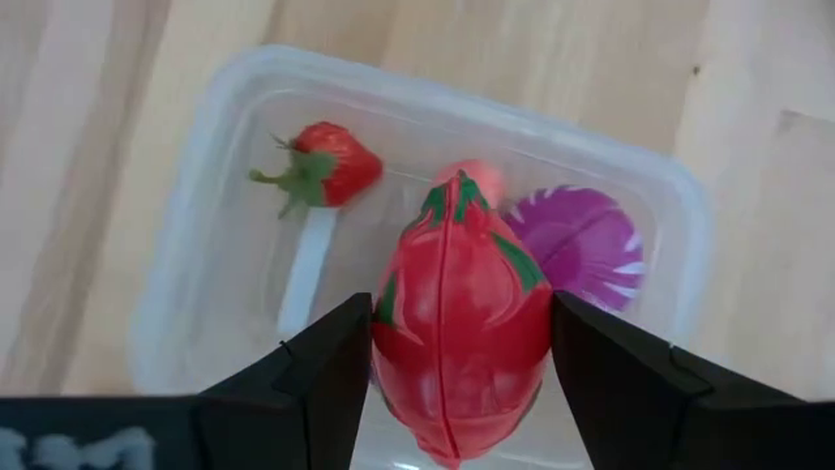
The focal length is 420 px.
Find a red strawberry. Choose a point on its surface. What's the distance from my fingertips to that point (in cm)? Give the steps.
Where the fingertips would meet: at (461, 309), depth ≈ 10.9 cm
Red strawberry: at (334, 167), depth ≈ 15.4 cm
Forward = object depth - fingertip depth = 15.4 - 10.9 = 4.5 cm
Right of the fingertips ≈ -4.2 cm
Down from the fingertips ≈ -4.4 cm
Straight-line distance = sqrt(forward^2 + right^2 + down^2) = sqrt(4.5^2 + (-4.2)^2 + (-4.4)^2) = 7.6 cm
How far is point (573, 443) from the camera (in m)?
0.189
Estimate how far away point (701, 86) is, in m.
0.197
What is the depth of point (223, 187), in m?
0.175
